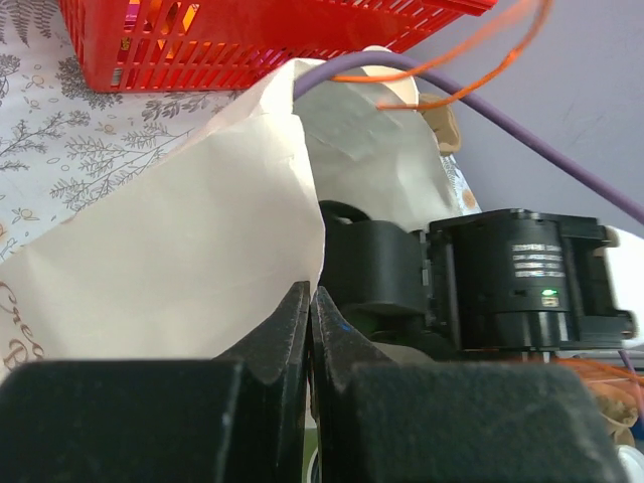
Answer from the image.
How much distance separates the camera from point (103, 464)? It's 28 mm away.
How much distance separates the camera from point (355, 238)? It's 163 mm away.
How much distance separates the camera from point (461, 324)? It's 197 mm away.
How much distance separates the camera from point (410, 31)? It's 476 mm away.
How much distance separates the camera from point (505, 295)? It's 182 mm away.
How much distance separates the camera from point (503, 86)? It's 700 mm away.
